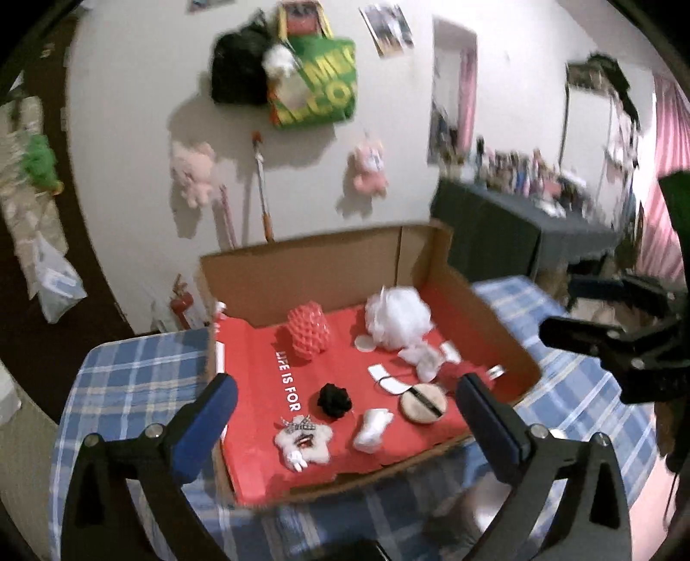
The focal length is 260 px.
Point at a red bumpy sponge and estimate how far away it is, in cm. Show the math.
Pixel: (306, 332)
Opposite edges: (300, 305), (317, 355)
Apparent size = sqrt((317 - 300)^2 + (355 - 305)^2) = 53 px
Physical size: about 7.0 cm
Depth = focal length * physical size / apparent size = 260 * 7.0 / 53 = 34.3 cm
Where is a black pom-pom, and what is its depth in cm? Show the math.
Pixel: (335, 399)
Opposite edges: (321, 387), (345, 413)
Apparent size = sqrt((345 - 321)^2 + (413 - 387)^2) = 35 px
Physical size: about 3.8 cm
Depth = focal length * physical size / apparent size = 260 * 3.8 / 35 = 28.2 cm
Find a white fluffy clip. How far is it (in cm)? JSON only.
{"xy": [304, 440], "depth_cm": 24.5}
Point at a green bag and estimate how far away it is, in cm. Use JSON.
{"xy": [319, 81], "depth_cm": 67.1}
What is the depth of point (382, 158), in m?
1.106
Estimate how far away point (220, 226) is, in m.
1.083
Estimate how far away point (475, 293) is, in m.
0.344
